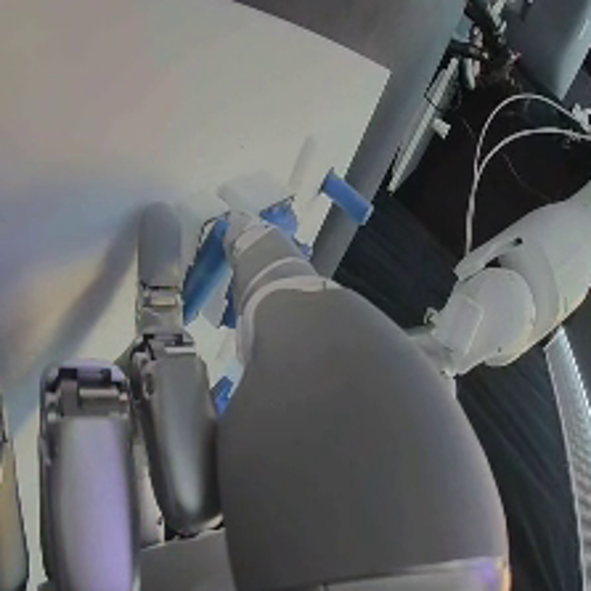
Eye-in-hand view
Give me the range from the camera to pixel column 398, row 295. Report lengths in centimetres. 188.8 centimetres
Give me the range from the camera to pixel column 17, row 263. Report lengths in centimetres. 7.4 centimetres
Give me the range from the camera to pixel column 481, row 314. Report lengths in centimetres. 38.4 centimetres
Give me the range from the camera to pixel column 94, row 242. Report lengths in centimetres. 10.0 centimetres
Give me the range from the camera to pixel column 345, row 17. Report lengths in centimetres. 18.3 centimetres
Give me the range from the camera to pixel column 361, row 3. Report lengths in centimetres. 19.3 centimetres
